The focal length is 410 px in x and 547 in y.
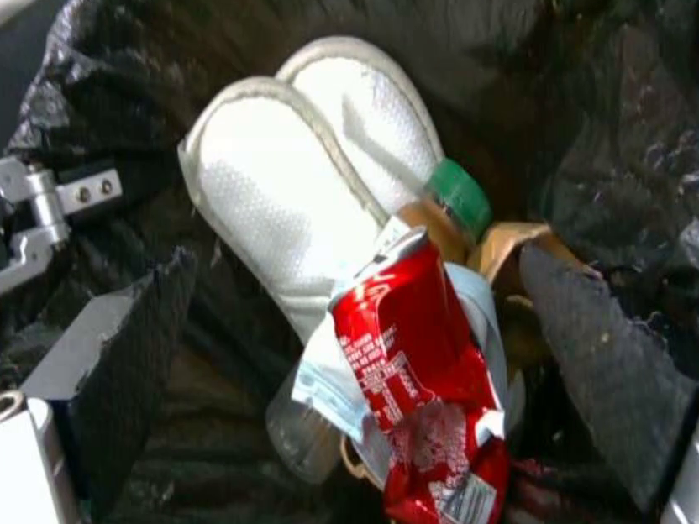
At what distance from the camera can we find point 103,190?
235 millimetres

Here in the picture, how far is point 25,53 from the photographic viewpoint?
34.9 centimetres

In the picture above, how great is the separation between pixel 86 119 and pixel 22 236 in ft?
0.195

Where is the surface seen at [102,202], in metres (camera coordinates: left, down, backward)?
(0.145, -0.026, -0.235)

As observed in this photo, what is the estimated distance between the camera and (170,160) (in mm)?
268

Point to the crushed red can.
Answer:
(417, 383)

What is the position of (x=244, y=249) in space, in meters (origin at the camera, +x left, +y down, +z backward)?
(0.071, -0.006, -0.275)

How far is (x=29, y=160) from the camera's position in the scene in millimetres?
209

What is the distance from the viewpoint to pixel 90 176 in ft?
0.756

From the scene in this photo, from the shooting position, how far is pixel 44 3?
1.141ft

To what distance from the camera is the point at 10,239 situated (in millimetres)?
199

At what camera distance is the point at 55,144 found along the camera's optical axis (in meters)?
0.217

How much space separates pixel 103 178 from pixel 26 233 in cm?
4.6
